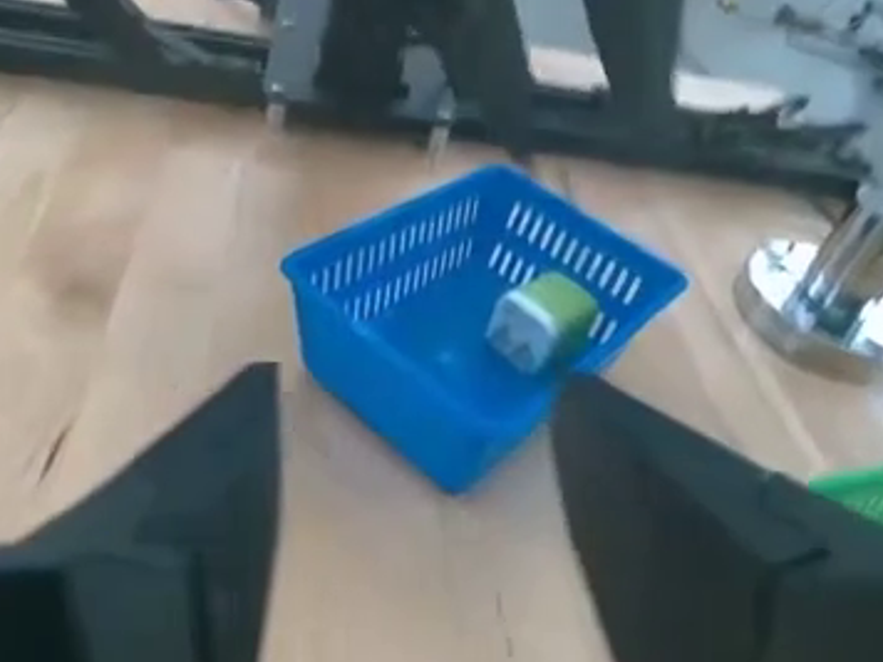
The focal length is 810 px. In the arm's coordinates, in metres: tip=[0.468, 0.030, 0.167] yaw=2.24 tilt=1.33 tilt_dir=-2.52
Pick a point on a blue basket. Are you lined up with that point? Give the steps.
Blue basket: pixel (477, 323)
Where the gripper would land, going straight down: below the image
Gap right in the image ≈ 0.069 m
Gap up in the image ≈ 0.237 m
Image right, in the arm's axes = (cos(yaw), sin(yaw)) = (cos(2.24), sin(2.24)) = (-0.620, 0.784)
Image up, in the arm's axes = (-sin(yaw), cos(yaw)) = (-0.784, -0.620)
Move = gap right × image right + gap up × image up = 0.069 × (-0.620, 0.784) + 0.237 × (-0.784, -0.620) = (-0.229, -0.093) m
Goal = tip + move = (0.468, 0.030) + (-0.229, -0.093) = (0.239, -0.063) m
Length of the move = √((-0.229)² + (-0.093)²) = 0.247 m
Lined up (within 0.02 m)? 0.247 ≥ 0.02, so no
